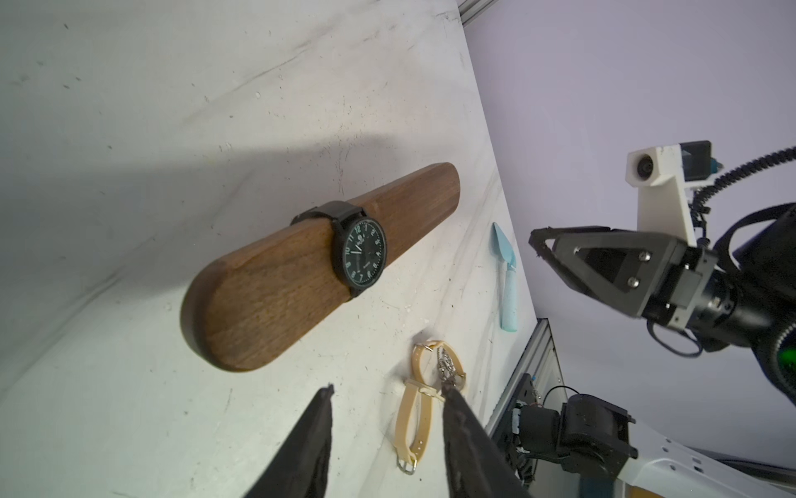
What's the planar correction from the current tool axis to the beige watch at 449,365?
right: 7.2 centimeters / down: 19.3 centimeters
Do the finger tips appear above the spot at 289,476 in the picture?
yes
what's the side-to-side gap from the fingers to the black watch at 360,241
left: 1.8 centimeters
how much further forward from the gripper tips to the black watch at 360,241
about 8.5 centimeters
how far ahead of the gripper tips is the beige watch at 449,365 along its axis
about 18.4 centimeters
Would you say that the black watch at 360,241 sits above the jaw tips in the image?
yes
